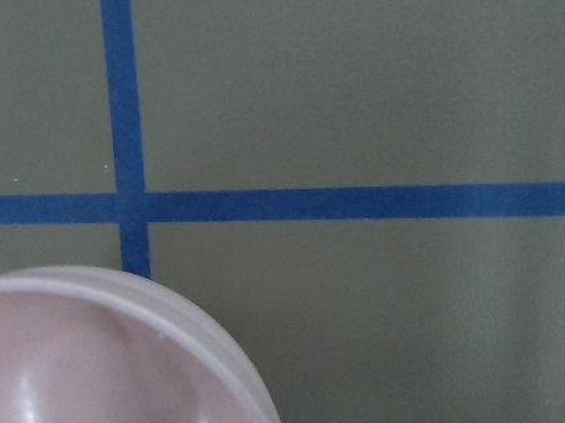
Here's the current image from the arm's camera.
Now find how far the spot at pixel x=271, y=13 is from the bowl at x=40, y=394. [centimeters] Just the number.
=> 14.1
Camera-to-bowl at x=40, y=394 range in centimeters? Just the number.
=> 19.4
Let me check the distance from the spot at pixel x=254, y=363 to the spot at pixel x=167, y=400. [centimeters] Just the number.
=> 3.0
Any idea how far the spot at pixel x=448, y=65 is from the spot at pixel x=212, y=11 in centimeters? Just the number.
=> 7.2
